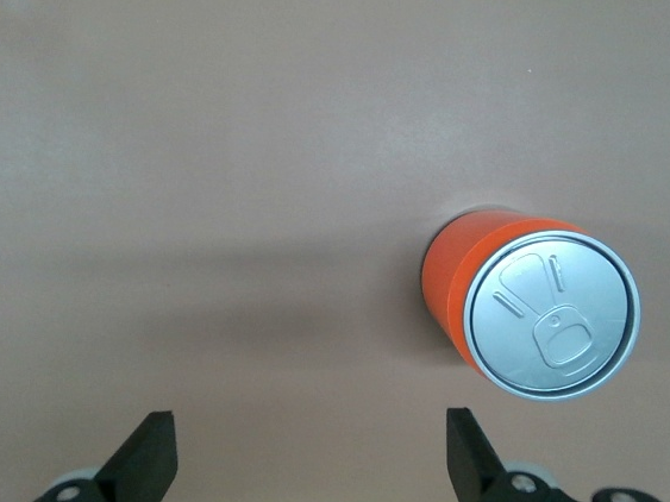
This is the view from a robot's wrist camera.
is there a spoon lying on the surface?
no, there's no spoon
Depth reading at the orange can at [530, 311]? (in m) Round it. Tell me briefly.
Somewhere near 0.43 m.
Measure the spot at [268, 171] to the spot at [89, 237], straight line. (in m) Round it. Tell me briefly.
~0.27 m
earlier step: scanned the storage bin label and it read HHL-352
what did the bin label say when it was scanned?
the bin label read HHL-352.
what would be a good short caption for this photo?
orange can near a gripper
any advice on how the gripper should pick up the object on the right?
line the fingers up on either side of it and grip gently so it doesn't dent.
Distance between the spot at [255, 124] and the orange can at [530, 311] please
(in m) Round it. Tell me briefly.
Somewhere around 0.41 m.
